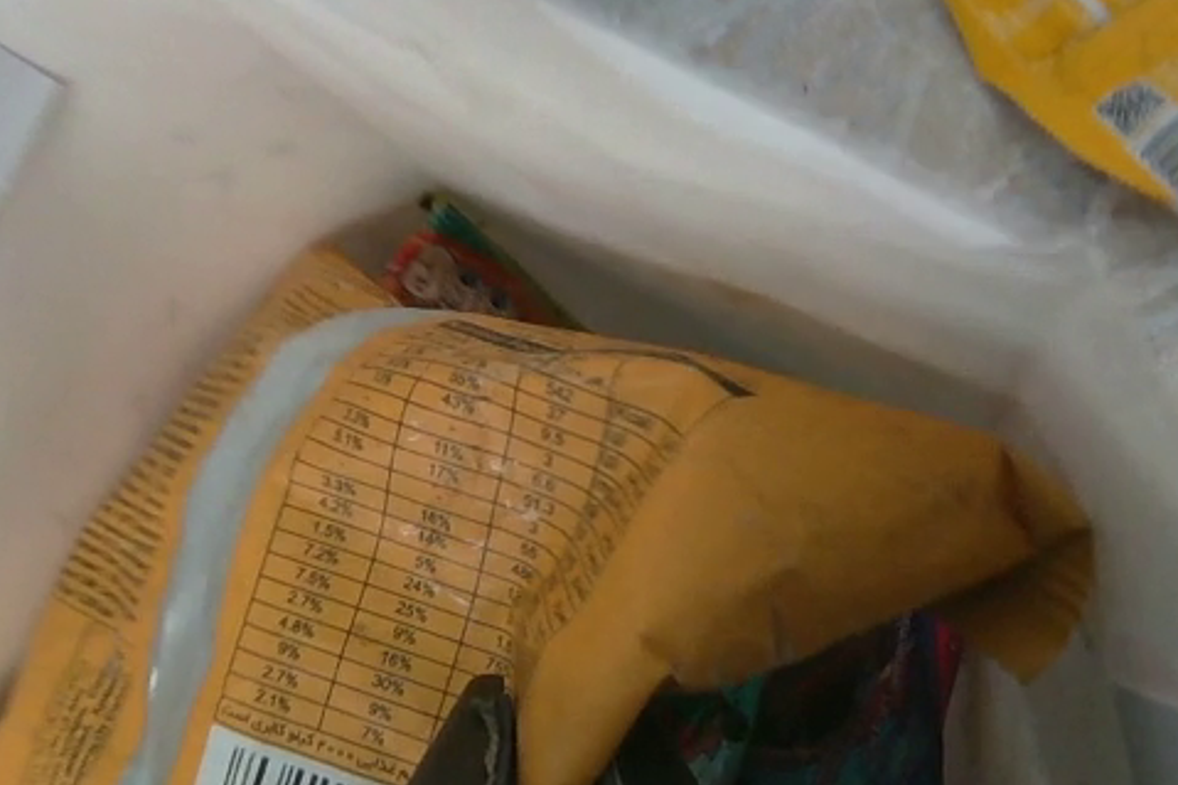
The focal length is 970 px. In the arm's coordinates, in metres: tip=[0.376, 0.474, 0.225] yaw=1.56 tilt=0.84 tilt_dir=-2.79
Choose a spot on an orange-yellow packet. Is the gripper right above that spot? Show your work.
Orange-yellow packet: pixel (1130, 1)
Where the gripper would land: (551, 724)
Gap right in the image: about 0.115 m
Gap up in the image: about 0.204 m
Image right, in the arm's axes = (cos(yaw), sin(yaw)) = (cos(1.56), sin(1.56)) = (0.011, 1.000)
Image up, in the arm's axes = (-sin(yaw), cos(yaw)) = (-1.000, 0.011)
Move = gap right * image right + gap up * image up = 0.115 * (0.011, 1.000) + 0.204 * (-1.000, 0.011) = (-0.203, 0.117) m
Goal = tip + move = (0.376, 0.474) + (-0.203, 0.117) = (0.173, 0.591) m
Length of the move = sqrt((-0.203)^2 + 0.117^2) = 0.234 m
Lined up (within 0.02 m)? 0.234 >= 0.02, so no
